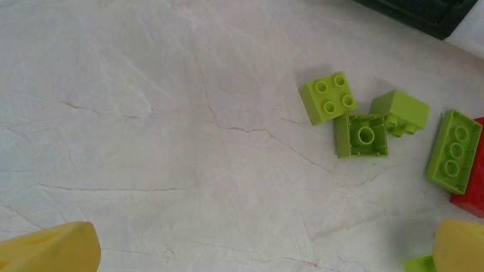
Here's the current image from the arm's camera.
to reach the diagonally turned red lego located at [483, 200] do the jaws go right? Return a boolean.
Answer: True
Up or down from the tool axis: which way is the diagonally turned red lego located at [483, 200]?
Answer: down
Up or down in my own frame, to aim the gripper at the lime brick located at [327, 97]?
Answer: down
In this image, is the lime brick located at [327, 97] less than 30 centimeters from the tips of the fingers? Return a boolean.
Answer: True
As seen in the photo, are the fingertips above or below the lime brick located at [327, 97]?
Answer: Below
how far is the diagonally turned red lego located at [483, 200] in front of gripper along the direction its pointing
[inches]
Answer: 5
